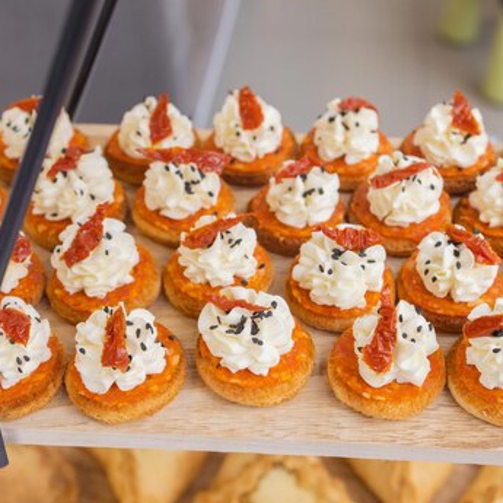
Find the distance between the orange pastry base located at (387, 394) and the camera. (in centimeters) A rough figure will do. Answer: roughly 57cm
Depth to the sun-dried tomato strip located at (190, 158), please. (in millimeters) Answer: roughly 661mm
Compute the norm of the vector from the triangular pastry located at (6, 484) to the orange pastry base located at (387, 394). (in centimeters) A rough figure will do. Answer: roughly 24cm
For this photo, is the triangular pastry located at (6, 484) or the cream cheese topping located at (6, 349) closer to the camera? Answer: the cream cheese topping
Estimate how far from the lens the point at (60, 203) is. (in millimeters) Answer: roughly 656mm
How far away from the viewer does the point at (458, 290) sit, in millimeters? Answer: roughly 617mm
